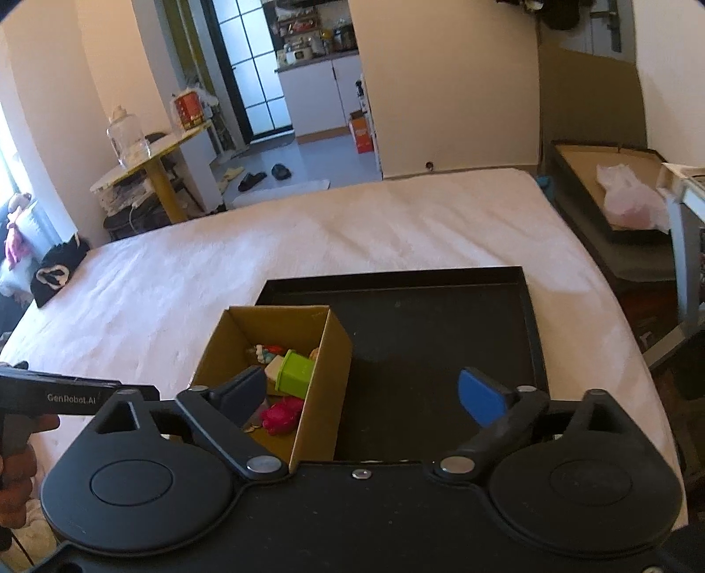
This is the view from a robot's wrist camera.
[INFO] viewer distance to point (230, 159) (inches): 114.5
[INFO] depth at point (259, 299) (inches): 19.9
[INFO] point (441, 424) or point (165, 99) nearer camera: point (441, 424)
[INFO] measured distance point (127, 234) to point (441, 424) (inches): 68.5
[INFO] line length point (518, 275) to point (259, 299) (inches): 15.7
